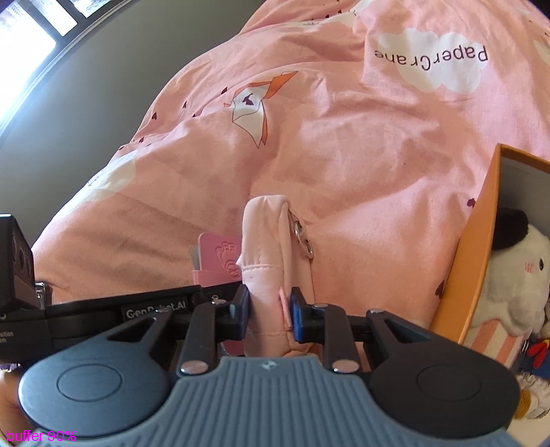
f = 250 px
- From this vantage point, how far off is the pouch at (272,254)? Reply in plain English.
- It's about 14 cm away.
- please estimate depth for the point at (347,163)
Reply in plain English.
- Roughly 24 cm from the viewpoint.
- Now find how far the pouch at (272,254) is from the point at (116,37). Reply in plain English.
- The distance is about 136 cm.
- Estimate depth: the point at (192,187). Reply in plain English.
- That's 24 cm.
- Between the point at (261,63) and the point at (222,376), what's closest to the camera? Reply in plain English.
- The nearer one is the point at (222,376).
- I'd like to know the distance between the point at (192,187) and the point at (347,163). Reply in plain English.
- Straight line: 15 cm.
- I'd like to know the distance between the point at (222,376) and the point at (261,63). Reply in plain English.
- Straight line: 39 cm.
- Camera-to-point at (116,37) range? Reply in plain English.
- It's 80 cm away.
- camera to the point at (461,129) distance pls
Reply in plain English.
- Close to 22 cm.
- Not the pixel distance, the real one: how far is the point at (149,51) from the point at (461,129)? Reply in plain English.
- roughly 136 cm
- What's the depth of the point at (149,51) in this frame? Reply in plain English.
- Depth: 95 cm.
